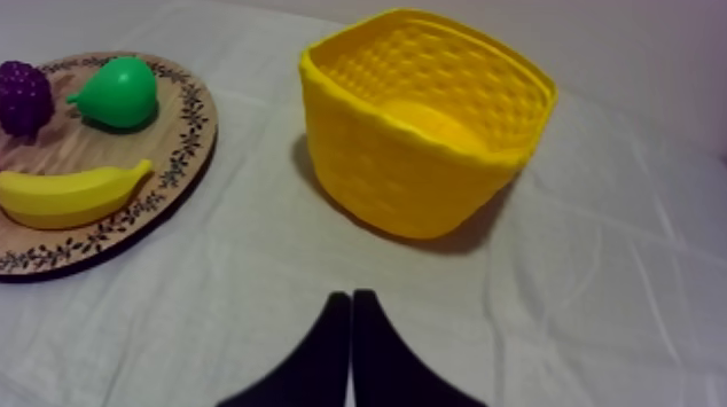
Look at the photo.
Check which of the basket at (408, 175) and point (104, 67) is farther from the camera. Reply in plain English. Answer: point (104, 67)
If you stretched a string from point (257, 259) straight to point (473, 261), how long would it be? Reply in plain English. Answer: About 6.5 inches.
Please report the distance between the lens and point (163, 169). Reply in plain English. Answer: Depth: 12.9 inches.
